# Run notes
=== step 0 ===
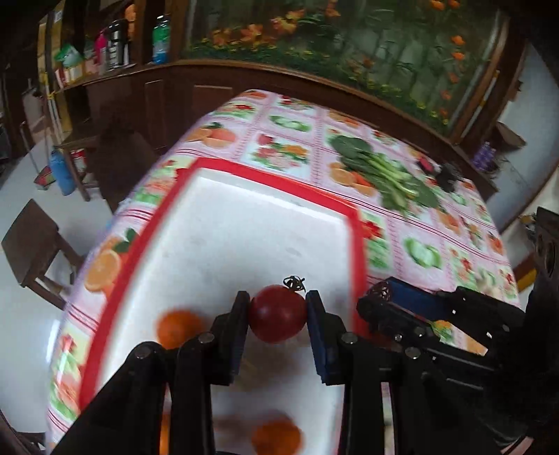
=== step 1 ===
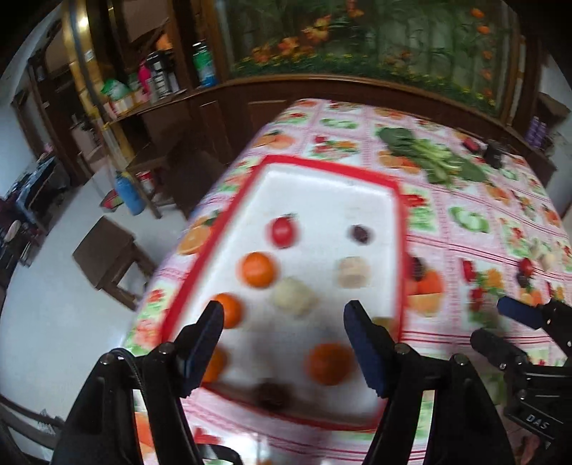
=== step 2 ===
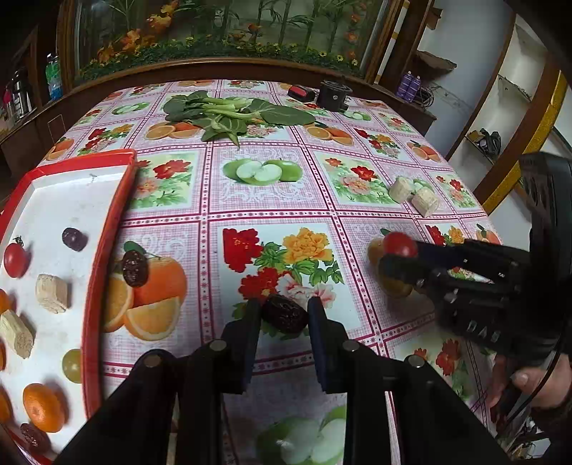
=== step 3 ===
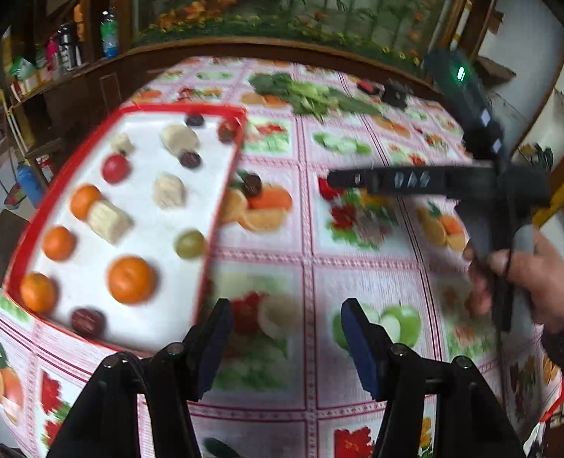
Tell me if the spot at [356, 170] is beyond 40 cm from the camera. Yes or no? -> no
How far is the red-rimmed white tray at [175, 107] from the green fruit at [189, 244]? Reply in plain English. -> The vector from the red-rimmed white tray at [175, 107] to the green fruit at [189, 244] has a length of 22.5 cm.
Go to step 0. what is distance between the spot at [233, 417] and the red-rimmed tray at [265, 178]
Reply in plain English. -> The actual distance between the spot at [233, 417] and the red-rimmed tray at [265, 178] is close to 23.6 cm.
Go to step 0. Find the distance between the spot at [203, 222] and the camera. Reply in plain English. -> The estimated depth of the spot at [203, 222] from the camera is 21.1 cm.
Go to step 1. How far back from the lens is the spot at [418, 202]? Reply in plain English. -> Along the camera's viewing axis, the spot at [418, 202] is 27.4 cm out.
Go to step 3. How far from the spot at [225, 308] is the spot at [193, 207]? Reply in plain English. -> A straight line from the spot at [193, 207] to the spot at [225, 308] would be 12.8 cm long.
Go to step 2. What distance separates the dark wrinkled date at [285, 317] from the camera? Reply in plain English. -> The camera is separated from the dark wrinkled date at [285, 317] by 11.0 cm.
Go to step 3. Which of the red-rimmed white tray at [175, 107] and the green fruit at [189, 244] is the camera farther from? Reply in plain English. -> Comparing the green fruit at [189, 244] and the red-rimmed white tray at [175, 107], the more distant object is the red-rimmed white tray.
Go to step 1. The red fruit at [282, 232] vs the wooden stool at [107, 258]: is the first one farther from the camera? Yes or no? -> no
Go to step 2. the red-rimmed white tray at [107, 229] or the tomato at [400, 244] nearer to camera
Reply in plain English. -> The nearer to the camera, of the red-rimmed white tray at [107, 229] and the tomato at [400, 244], is the red-rimmed white tray.
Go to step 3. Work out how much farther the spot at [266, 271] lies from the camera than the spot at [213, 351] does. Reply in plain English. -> Relative to the camera, the spot at [266, 271] is deeper than the spot at [213, 351] by 10.1 cm.
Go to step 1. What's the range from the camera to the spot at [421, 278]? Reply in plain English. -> From the lens, the spot at [421, 278] is about 20.7 cm away.
